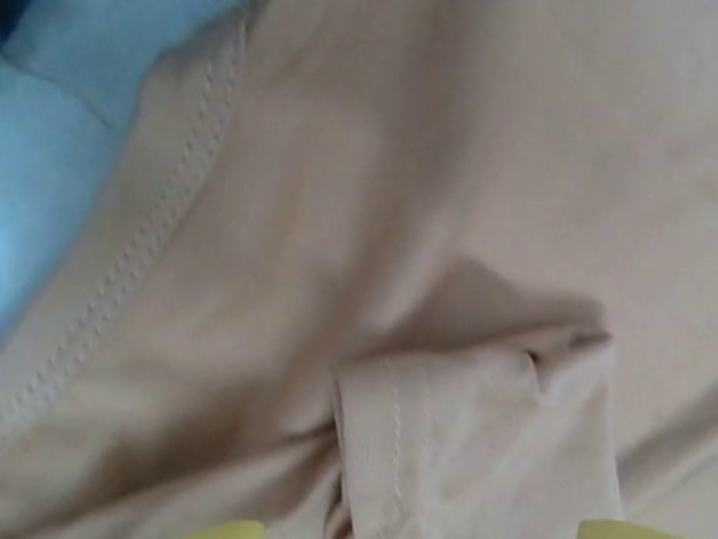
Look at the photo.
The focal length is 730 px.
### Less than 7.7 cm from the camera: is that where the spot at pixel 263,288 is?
Nope.

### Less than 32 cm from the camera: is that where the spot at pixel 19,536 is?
Yep.

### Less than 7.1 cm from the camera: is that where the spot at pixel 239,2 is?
Nope.

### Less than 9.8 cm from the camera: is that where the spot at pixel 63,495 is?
Nope.

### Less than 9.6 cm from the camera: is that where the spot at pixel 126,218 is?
Nope.

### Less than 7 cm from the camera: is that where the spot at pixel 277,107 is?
Nope.

